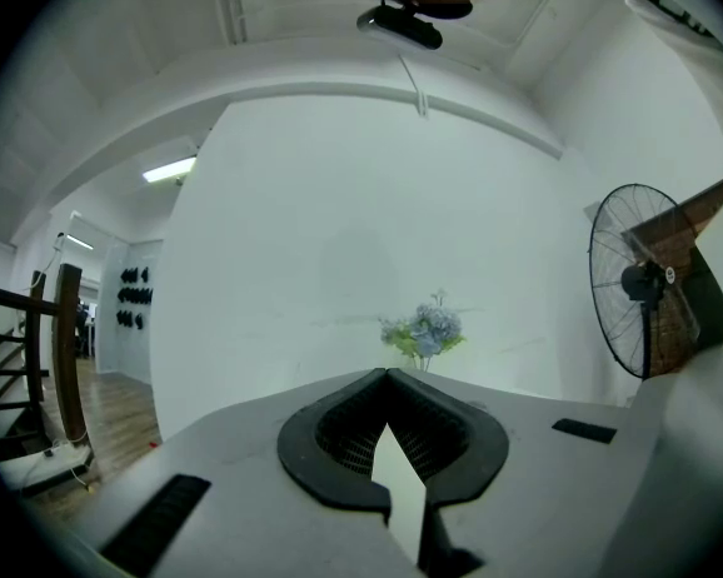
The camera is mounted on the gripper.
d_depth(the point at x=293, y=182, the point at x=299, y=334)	8.0 centimetres
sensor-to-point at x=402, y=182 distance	62.0 centimetres
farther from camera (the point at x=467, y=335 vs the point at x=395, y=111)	The point at x=395, y=111
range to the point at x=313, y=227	55.5 centimetres
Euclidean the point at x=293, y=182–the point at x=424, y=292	57.1 centimetres
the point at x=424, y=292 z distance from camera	55.2 centimetres
